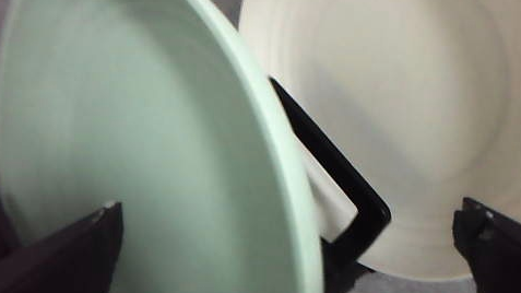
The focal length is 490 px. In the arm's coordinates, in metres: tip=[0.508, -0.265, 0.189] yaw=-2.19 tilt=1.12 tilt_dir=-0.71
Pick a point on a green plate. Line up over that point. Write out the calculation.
Green plate: at (143, 150)
Going straight down, the gripper lands at: (291, 217)
Offset right in the picture ≈ -0.052 m
Offset up in the picture ≈ 0.057 m
Picture right, in the arm's axes = (cos(yaw), sin(yaw)) = (cos(-2.19), sin(-2.19)) = (-0.580, -0.814)
Picture up, in the arm's axes = (-sin(yaw), cos(yaw)) = (0.814, -0.580)
Move = offset right × picture right + offset up × picture up = -0.052 × (-0.580, -0.814) + 0.057 × (0.814, -0.580) = (0.077, 0.009) m
Target = tip + move = (0.508, -0.265) + (0.077, 0.009) = (0.585, -0.256) m
Length of the move = √(0.077² + 0.009²) = 0.078 m
Lined up already (within 0.02 m)? 0.078 ≥ 0.02, so no
